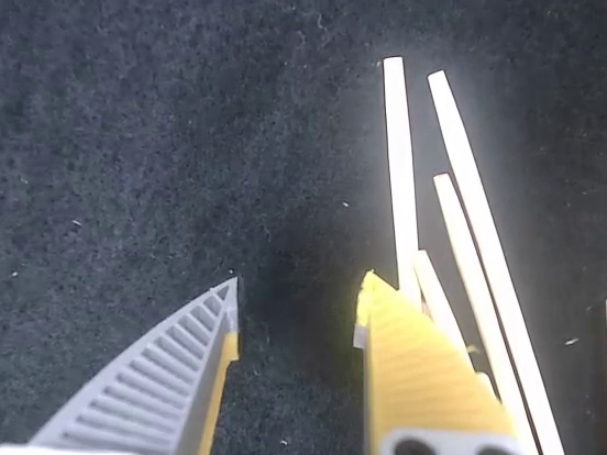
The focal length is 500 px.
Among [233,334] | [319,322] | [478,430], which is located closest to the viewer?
[478,430]

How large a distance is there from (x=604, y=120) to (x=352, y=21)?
7.0 cm

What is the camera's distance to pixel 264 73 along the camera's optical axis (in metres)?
0.126

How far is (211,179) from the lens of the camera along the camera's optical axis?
0.129 metres

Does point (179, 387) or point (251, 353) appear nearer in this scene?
point (179, 387)

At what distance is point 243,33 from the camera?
124 mm

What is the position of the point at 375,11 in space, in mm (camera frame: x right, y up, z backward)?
(18, 54, -125)

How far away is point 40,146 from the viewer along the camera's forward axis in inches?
4.97

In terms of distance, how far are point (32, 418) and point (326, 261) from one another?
0.301ft

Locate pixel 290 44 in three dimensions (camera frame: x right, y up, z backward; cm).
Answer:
(-0.3, 4.6, -12.5)

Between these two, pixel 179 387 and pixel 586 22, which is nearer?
pixel 179 387

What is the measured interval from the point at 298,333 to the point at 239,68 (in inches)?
2.80

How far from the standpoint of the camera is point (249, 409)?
13.9 cm

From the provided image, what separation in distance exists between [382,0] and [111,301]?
4.10 inches

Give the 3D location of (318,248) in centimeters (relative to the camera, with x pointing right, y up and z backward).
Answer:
(0.4, -0.6, -13.3)

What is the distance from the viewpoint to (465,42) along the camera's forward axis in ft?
0.415

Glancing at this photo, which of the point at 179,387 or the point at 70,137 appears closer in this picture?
the point at 179,387

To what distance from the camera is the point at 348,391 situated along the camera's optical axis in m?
0.140

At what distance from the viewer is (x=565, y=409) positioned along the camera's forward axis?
14.4cm

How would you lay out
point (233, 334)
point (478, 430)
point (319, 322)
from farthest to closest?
1. point (319, 322)
2. point (233, 334)
3. point (478, 430)

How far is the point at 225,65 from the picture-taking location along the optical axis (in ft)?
0.410

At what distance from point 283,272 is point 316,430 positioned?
46 millimetres

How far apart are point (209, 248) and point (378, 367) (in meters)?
0.056
